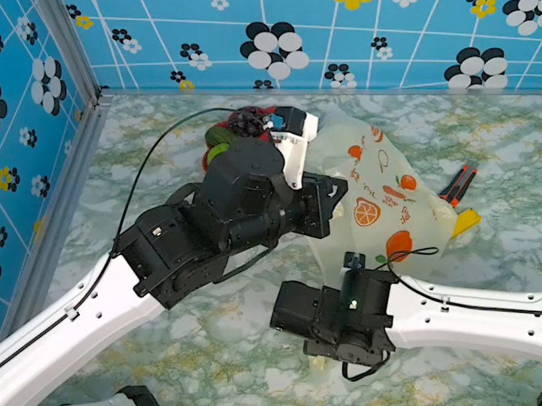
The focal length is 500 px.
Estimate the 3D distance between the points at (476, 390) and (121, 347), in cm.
59.7
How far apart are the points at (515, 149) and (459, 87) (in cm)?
22.2
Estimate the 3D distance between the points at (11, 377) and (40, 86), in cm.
78.5
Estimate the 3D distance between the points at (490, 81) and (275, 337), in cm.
81.1
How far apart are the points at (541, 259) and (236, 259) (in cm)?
58.1
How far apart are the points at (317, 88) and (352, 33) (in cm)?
18.6
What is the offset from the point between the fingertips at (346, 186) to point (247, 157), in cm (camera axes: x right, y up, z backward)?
-11.0, 4.4, 17.8
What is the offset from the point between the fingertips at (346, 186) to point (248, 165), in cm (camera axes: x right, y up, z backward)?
-10.8, 3.7, 18.6
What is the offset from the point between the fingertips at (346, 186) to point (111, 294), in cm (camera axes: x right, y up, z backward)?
-22.4, -7.3, 21.4
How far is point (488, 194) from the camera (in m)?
1.040
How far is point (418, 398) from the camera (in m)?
0.798
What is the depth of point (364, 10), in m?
1.091
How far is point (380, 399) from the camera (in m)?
0.799
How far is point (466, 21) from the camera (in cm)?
111.4
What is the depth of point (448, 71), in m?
1.232
